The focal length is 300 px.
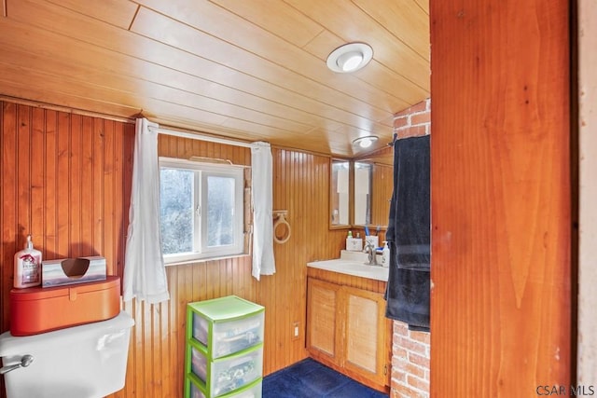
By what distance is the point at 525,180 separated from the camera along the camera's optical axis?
1.14 ft

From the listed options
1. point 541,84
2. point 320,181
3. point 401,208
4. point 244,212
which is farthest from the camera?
point 320,181

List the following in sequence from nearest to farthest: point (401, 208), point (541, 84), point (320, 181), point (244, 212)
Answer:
point (541, 84) → point (401, 208) → point (244, 212) → point (320, 181)

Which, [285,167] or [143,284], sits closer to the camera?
[143,284]

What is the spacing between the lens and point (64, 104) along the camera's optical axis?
1.49 meters

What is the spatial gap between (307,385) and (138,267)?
156 centimetres

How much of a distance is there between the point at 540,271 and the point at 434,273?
0.13 metres

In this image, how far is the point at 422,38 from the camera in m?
1.03

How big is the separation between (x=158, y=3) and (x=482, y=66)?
83 centimetres

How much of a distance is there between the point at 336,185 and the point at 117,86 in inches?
81.5

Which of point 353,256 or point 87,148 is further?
point 353,256

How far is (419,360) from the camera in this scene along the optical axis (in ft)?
5.40

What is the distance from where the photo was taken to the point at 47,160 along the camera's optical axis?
150 centimetres

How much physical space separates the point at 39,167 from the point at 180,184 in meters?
0.74

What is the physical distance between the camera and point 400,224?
126cm

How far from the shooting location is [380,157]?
280 cm

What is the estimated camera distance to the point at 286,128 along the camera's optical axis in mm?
1962

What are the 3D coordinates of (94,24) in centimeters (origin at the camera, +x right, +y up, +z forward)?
(-60, 51, 87)

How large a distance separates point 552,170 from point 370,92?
1206 millimetres

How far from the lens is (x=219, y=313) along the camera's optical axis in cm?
185

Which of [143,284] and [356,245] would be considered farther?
[356,245]

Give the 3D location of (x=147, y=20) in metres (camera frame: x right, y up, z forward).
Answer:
(-0.44, 0.52, 0.86)

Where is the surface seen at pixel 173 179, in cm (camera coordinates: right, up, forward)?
(-84, 13, 200)
